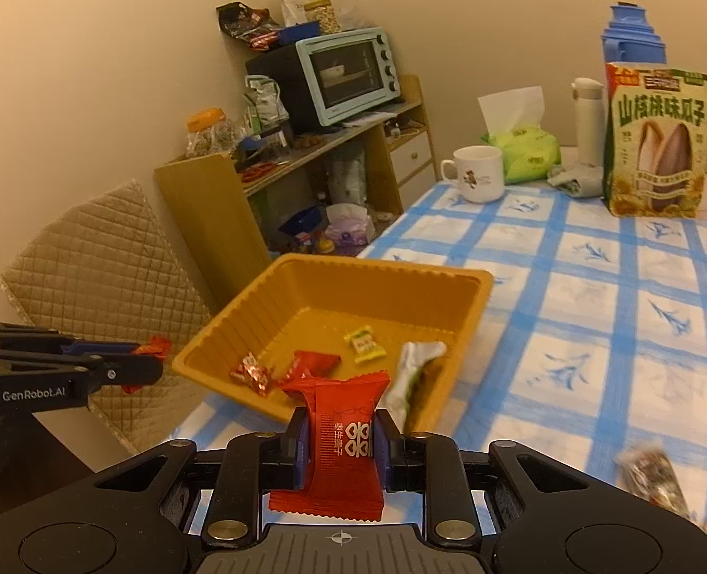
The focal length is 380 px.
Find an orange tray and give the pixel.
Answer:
[467, 309]

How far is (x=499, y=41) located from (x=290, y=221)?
0.969m

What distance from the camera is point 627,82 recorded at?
383 millimetres

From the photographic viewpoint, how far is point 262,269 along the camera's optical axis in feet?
3.241

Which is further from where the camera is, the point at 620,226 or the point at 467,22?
the point at 467,22

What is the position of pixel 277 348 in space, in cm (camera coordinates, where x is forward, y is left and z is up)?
(45.1, 9.0, -7.3)

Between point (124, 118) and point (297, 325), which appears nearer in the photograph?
point (297, 325)

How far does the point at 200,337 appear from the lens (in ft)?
1.297

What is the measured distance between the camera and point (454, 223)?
601 mm

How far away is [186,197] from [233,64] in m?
0.549

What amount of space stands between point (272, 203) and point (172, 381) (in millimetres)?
736

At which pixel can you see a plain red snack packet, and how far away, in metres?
[342, 449], 0.123 metres

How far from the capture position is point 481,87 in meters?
1.201

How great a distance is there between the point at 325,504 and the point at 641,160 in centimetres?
61.4

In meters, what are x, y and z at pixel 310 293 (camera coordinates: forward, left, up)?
(0.491, 0.054, -0.009)

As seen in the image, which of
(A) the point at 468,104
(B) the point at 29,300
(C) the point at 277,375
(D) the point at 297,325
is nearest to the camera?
(C) the point at 277,375

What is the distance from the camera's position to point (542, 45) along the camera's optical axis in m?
0.965

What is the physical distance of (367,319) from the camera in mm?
454

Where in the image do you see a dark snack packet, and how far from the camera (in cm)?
(650, 476), 19.5 cm

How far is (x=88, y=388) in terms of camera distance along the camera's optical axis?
0.155 m
